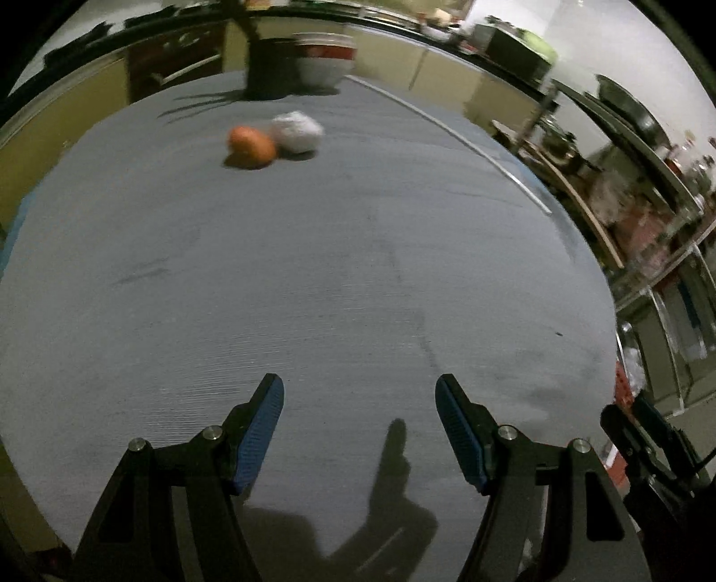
Estimate depth: the crumpled white paper ball located at (298, 132). Measure in cm. No need to be exact. Answer in a sentence. The distance from the camera to the crumpled white paper ball located at (298, 132) is 22 cm.
How far is the round grey table located at (313, 278) from me, looking through this camera (cm)? No need to be exact. Answer in a sentence. From where the picture was taken, the round grey table located at (313, 278) is about 18 cm away.
From the camera, how far is point (256, 501) (cm)? No need to be exact. Answer in a sentence. Point (256, 501) has a depth from the camera of 11 cm.
Can you measure the crumpled white paper ball located at (298, 132) to the round grey table located at (313, 278) (cm)? No need to be exact. Answer in a sentence. The crumpled white paper ball located at (298, 132) and the round grey table located at (313, 278) are 15 cm apart.
Out of point (394, 81) and point (336, 117), which is closer in? Answer in a sentence. In the depth comparison of point (394, 81) and point (336, 117), the closer one is point (336, 117).
Which is closer: point (331, 108), point (355, 524)? Answer in a sentence. Weighing point (331, 108) against point (355, 524) for camera distance, the nearer is point (355, 524).
Point (516, 356) and point (575, 219): which of them is farther from the lens? Answer in a sentence. Comparing point (575, 219) and point (516, 356), the more distant object is point (575, 219).
